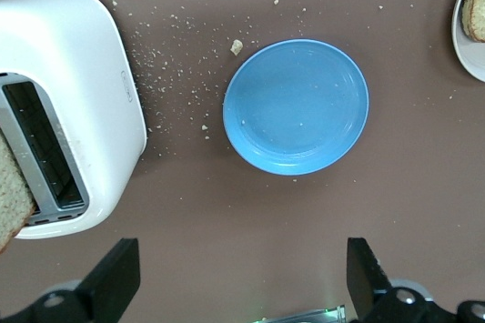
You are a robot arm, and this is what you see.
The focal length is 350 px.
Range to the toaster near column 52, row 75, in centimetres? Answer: roughly 28.4 cm
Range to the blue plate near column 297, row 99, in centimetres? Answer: roughly 48.7 cm
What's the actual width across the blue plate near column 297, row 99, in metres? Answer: roughly 0.195 m
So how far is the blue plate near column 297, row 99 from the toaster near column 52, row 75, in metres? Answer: roughly 0.296 m
